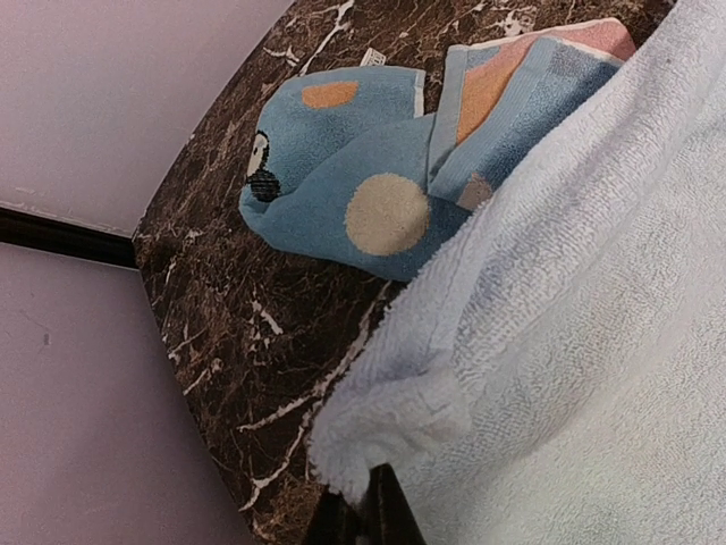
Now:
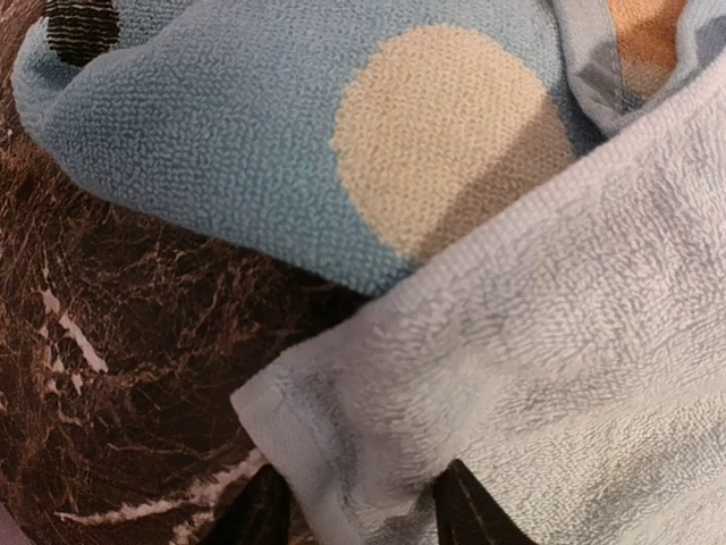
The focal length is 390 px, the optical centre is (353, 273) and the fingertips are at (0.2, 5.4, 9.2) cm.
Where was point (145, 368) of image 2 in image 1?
[300, 327]
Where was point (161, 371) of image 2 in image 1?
[306, 327]
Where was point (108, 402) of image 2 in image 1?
[281, 348]
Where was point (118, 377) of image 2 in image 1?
[287, 334]
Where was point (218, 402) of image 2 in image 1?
[329, 337]
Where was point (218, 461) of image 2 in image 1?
[327, 368]
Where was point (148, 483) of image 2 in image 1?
[294, 389]
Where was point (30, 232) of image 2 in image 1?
[246, 276]
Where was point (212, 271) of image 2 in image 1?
[328, 281]
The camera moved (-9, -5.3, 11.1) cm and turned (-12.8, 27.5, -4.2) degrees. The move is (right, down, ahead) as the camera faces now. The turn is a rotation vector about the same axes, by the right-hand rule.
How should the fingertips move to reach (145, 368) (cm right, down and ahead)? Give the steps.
In image 1: (300, 327)
Lens distortion: large, but it has little effect on this depth
With the camera's turn undone = (300, 327) rotated by (12.8, -27.5, 4.2) degrees = (76, 227)
Parallax in y = 227 - 368 = -141 px
Pixels from centre = 227 - 273 = -46 px
Depth = (focal length × move down - pixels from centre × move ahead) / parallax = (390 × (-5.3) - (-46) × 11.1) / (-141) = (-2067 - (-510.6)) / (-141) = -1556.4 / (-141) = 11.0 cm
Right of the camera ≈ -6.6 cm
Down from the camera ≈ 3.1 cm
From the fingertips = (right, down, depth) - fingertips = (-6.6, 3.1, 11.0) - (0.2, 5.4, 9.2) = (-6.8, -2.3, 1.8) cm
Between the fingers? no
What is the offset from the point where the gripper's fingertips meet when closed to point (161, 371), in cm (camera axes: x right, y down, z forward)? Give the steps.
In image 1: (306, 327)
Lens distortion: too large to triangulate
Depth ≈ 10.2 cm
Right of the camera ≈ -5.6 cm
Down from the camera ≈ 2.9 cm
From the fingertips = (right, down, depth) - fingertips = (-5.6, 2.9, 10.2) - (0.2, 5.4, 9.2) = (-5.8, -2.5, 1.0) cm
Between the fingers? no
